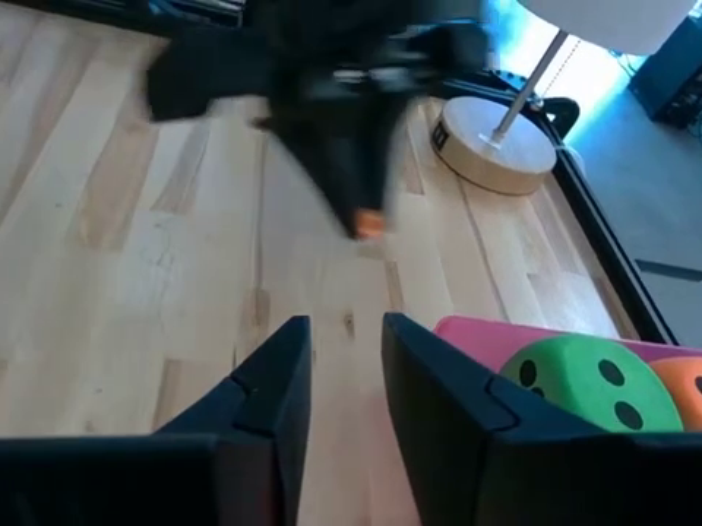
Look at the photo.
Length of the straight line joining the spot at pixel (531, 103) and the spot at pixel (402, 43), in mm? 470 mm
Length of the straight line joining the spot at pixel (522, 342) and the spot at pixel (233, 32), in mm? 259 mm
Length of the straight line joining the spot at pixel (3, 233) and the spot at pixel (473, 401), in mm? 363 mm
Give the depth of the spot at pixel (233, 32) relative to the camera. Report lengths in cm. 18.0 cm
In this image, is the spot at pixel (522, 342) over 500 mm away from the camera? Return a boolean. false
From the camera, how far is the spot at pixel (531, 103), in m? 0.642 m
